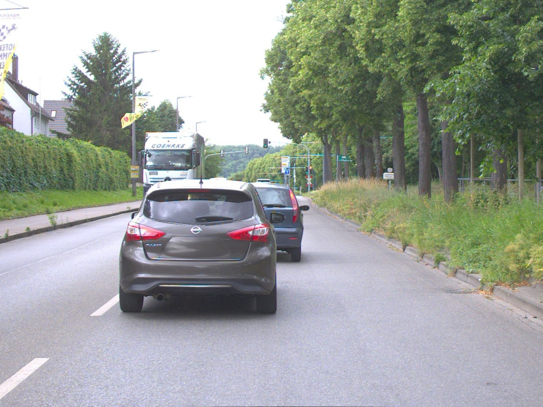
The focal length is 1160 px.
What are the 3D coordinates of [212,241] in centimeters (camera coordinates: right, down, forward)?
(-62, 40, 1231)

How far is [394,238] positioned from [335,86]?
25287 millimetres

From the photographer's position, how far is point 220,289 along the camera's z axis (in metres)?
12.3

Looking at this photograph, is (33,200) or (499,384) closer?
(499,384)

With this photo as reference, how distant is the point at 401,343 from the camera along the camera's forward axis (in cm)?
1114

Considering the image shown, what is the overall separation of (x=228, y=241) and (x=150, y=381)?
3546 mm

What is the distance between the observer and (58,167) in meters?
61.7

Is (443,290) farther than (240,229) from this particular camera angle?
Yes

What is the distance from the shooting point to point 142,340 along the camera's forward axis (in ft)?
36.4

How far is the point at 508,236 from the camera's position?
17793mm

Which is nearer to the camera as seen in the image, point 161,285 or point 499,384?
point 499,384

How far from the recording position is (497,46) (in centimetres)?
2285

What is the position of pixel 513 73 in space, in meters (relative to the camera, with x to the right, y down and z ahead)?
(4.75, -2.53, 22.73)

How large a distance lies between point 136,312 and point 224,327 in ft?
3.98

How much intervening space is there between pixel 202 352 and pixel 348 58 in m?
34.5

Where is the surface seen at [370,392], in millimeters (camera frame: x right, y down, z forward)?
(723, 1381, 8533)

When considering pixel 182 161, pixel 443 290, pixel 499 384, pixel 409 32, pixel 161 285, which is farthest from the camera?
pixel 182 161

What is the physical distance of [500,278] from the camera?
53.1ft

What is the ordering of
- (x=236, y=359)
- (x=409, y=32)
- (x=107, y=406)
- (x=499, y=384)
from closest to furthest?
(x=107, y=406), (x=499, y=384), (x=236, y=359), (x=409, y=32)

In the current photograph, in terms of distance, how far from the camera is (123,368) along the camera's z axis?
9.56 metres

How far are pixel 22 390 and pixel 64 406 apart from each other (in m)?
0.69

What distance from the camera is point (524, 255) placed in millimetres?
15691

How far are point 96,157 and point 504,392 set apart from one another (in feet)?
220
